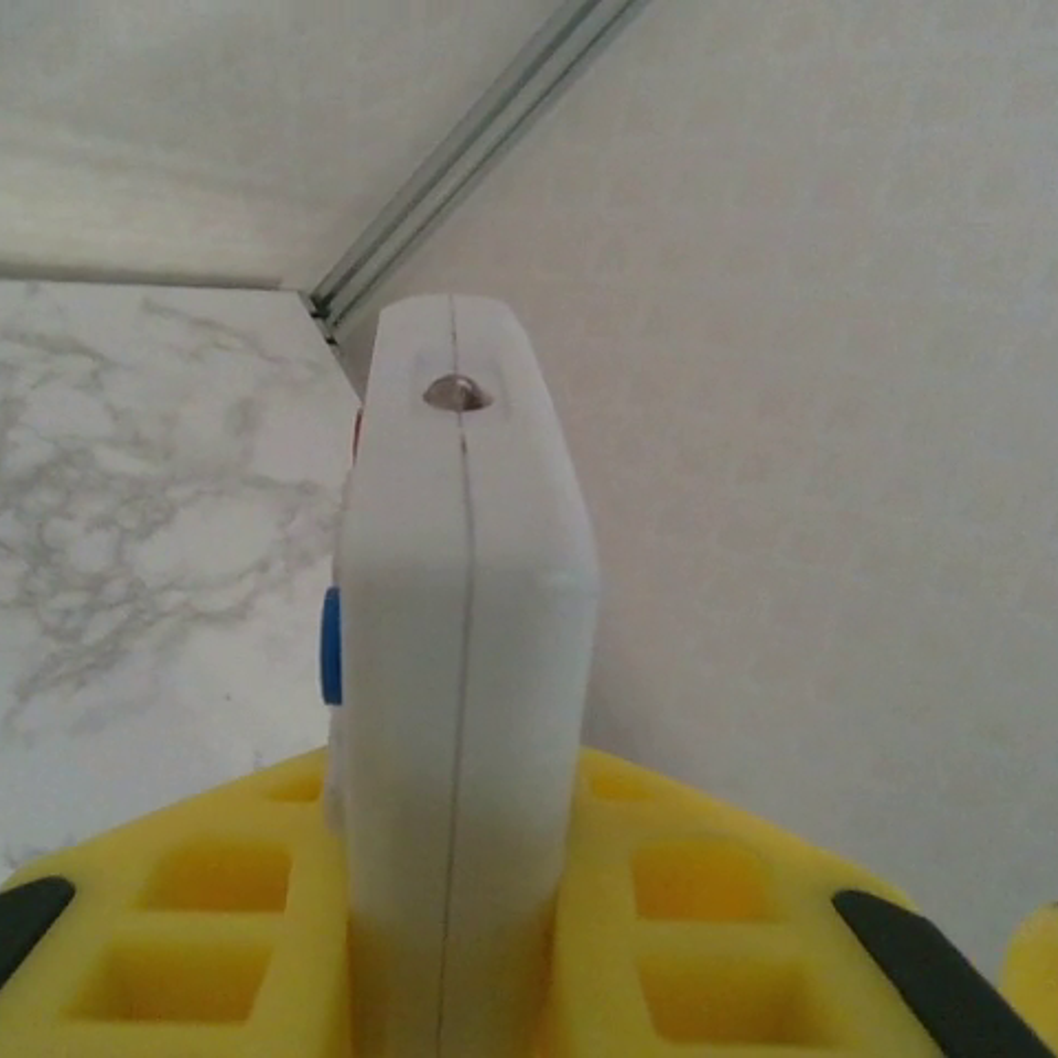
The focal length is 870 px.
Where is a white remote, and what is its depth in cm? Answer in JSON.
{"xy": [470, 571], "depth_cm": 4.9}
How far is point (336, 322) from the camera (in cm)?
82.4
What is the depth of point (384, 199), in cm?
74.2
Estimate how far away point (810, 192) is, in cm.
59.1
